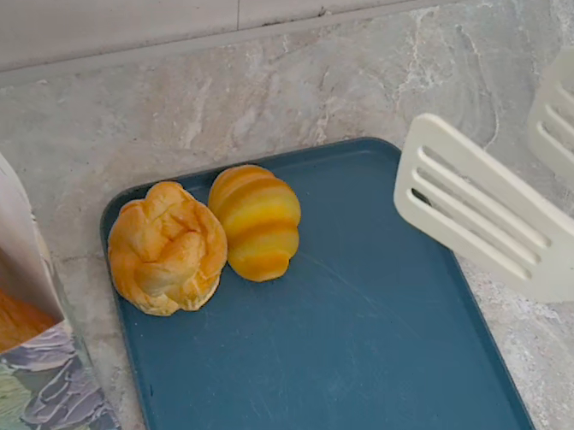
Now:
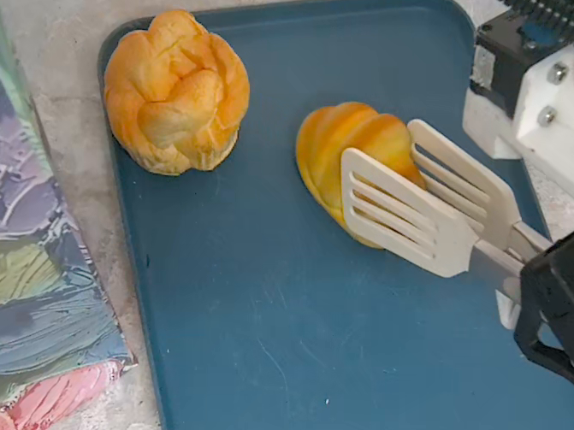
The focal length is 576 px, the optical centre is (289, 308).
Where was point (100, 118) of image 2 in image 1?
[104, 272]
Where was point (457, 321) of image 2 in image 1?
[419, 412]
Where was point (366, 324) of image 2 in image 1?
[341, 426]
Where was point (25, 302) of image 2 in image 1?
out of view
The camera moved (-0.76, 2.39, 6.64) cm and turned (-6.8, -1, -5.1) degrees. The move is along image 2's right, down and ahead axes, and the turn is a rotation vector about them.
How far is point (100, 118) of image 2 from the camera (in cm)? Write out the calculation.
Same point in image 1: (104, 272)
Lens distortion: small, but non-square pixels can throw off triangulation
Estimated depth ~ 37.3 cm
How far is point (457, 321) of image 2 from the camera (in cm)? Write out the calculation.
Same point in image 1: (419, 412)
Lens distortion: small, but non-square pixels can throw off triangulation
Estimated depth ~ 36.9 cm
